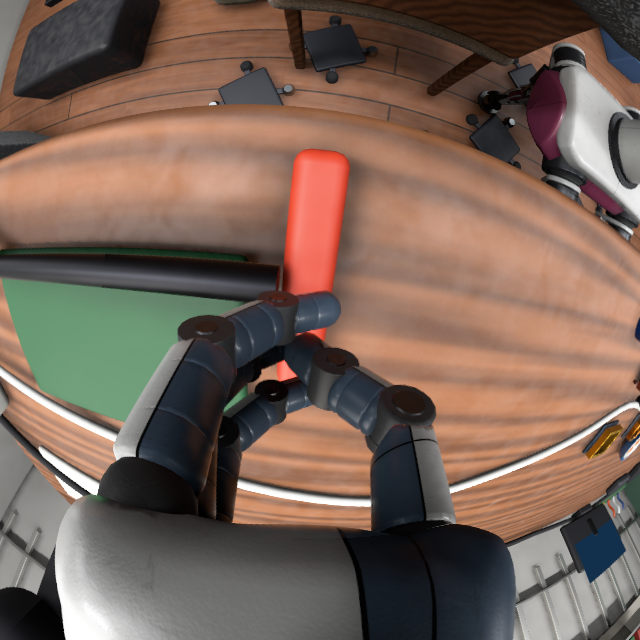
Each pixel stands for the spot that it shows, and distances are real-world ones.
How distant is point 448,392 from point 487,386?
0.167ft

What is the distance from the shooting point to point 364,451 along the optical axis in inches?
12.11

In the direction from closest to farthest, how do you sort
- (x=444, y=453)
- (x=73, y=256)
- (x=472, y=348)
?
(x=73, y=256) < (x=472, y=348) < (x=444, y=453)

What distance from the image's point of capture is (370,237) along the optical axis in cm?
19.4

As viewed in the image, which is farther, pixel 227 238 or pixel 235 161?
pixel 227 238

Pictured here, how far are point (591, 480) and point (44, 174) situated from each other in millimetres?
1519

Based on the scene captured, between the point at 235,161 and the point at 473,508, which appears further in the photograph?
the point at 473,508

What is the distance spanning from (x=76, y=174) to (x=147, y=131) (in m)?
0.087

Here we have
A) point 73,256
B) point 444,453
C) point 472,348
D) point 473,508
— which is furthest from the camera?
point 473,508

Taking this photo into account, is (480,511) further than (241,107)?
Yes

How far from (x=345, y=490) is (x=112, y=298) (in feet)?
1.251

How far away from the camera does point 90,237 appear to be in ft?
0.603

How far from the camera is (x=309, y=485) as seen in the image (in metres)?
0.346

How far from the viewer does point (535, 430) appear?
0.318 metres

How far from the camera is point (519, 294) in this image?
215mm

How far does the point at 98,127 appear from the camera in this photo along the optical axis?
14.1 cm

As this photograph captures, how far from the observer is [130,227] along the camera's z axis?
7.23 inches

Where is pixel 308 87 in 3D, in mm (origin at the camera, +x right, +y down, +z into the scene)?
(-38, -776, 702)

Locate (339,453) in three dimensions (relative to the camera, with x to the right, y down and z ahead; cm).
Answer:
(2.3, 16.1, 30.8)

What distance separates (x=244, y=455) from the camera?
0.311 meters

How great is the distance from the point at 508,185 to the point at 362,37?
3.182 feet

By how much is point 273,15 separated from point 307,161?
1074mm

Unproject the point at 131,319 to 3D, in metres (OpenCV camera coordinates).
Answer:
(-0.166, 0.000, 0.206)
